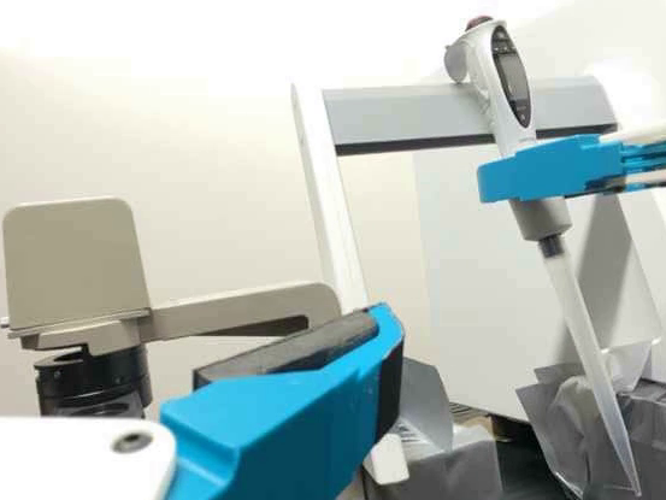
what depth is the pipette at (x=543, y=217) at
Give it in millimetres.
360
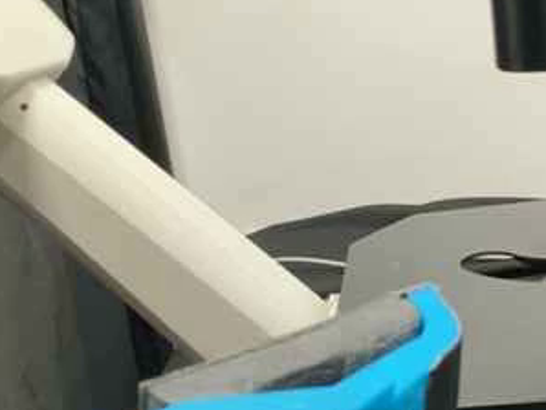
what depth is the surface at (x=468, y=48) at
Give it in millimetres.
1054
